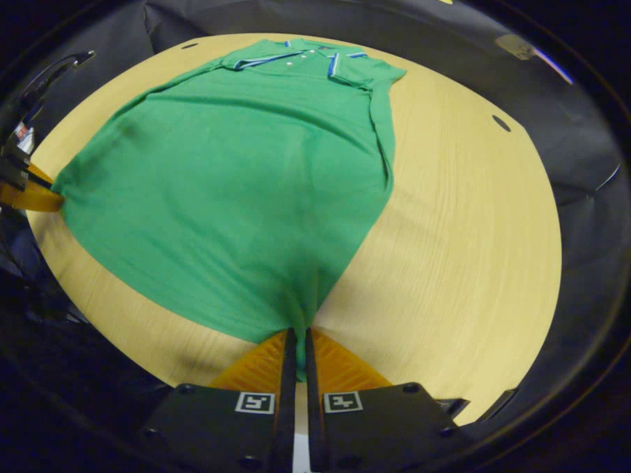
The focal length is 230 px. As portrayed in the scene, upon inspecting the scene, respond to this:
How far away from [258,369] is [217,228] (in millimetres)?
110

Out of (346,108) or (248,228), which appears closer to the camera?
(248,228)

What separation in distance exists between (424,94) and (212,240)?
0.395m

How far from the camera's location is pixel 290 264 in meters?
0.146

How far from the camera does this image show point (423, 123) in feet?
0.731

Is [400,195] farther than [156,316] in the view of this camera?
Yes

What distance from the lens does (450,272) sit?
0.156m

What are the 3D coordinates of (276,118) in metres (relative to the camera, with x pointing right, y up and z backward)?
(-0.036, 0.136, -0.195)

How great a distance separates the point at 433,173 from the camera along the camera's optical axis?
0.190m

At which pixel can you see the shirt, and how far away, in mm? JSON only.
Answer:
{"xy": [240, 182], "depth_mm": 165}

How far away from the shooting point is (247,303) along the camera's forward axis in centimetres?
13.6

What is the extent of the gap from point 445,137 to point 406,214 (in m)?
0.160

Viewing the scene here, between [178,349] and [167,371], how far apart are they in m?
0.028

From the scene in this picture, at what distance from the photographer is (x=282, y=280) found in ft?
0.464

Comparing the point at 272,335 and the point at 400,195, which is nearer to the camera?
the point at 272,335

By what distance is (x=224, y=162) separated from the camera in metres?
0.170

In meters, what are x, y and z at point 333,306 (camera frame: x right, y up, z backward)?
(0.013, -0.052, -0.141)

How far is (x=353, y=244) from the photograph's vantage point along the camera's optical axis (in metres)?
0.156
